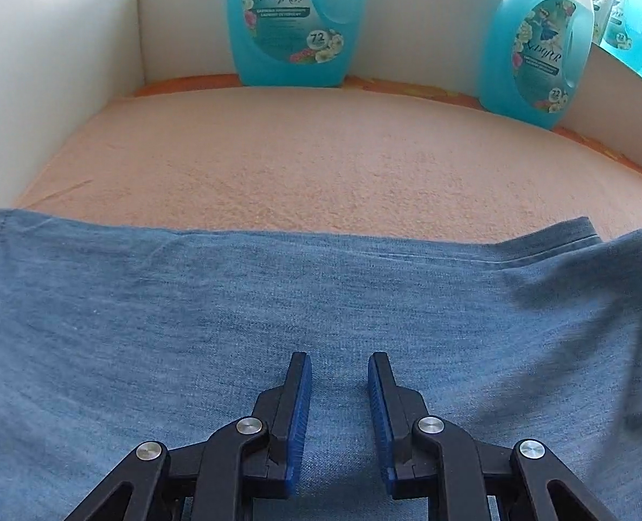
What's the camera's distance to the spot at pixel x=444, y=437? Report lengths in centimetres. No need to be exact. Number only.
7

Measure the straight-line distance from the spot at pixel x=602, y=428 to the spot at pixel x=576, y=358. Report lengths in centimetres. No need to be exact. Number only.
4

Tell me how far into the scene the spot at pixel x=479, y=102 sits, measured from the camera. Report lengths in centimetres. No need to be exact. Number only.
42

